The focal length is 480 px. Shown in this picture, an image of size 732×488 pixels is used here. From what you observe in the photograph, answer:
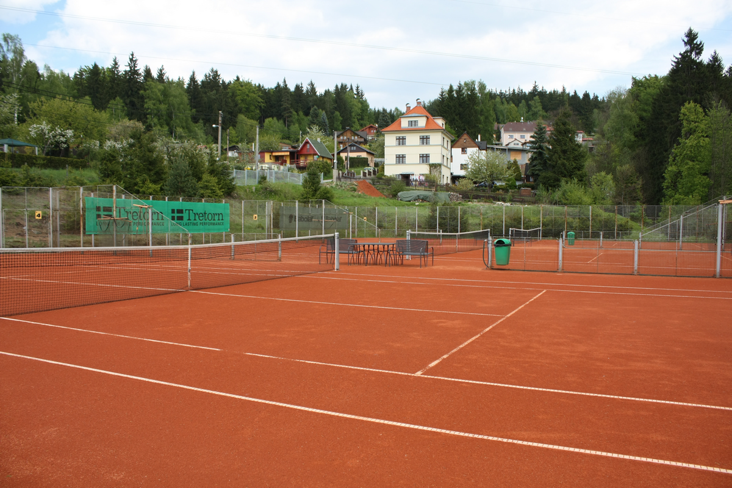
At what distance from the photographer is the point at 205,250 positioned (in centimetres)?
2314

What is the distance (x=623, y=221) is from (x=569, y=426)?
125ft

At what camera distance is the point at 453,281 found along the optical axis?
14797 mm

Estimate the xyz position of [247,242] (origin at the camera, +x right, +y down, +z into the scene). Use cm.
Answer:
(-357, -5, 1438)

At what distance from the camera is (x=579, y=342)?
746cm

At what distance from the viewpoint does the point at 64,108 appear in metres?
49.4

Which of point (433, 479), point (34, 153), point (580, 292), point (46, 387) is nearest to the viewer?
point (433, 479)

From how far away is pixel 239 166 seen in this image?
176 feet

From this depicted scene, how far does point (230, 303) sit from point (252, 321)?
6.68ft

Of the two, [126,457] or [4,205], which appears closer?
[126,457]

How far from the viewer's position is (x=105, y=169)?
1251 inches

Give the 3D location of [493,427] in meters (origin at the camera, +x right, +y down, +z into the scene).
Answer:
(1.17, 1.68, 4.39)

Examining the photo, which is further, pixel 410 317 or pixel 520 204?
pixel 520 204

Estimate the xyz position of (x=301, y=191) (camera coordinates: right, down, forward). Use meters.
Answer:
(-5.71, -4.68, 42.41)

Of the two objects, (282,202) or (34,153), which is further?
(34,153)

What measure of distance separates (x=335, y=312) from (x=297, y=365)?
3.56 m

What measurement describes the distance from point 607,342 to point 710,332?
86.1 inches

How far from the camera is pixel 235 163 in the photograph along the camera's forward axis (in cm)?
5541

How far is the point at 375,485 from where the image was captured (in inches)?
135

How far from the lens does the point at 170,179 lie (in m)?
30.3

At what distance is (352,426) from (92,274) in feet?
46.7

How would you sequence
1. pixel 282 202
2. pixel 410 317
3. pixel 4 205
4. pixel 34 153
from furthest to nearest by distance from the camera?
1. pixel 34 153
2. pixel 282 202
3. pixel 4 205
4. pixel 410 317

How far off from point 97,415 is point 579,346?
6362mm
